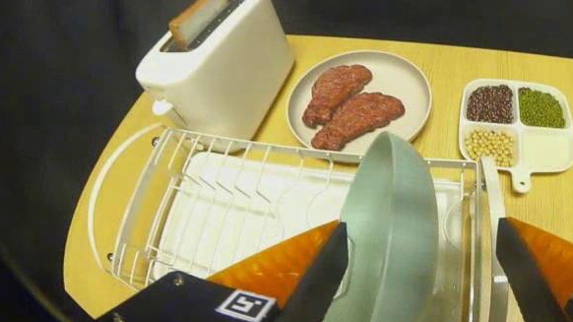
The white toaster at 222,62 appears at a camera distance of 15 inches.
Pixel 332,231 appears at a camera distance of 6 inches.
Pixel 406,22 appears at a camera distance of 21 inches.
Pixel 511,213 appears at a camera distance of 11 inches.
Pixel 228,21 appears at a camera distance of 15 inches.
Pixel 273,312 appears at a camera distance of 4 inches.
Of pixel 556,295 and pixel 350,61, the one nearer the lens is pixel 556,295.
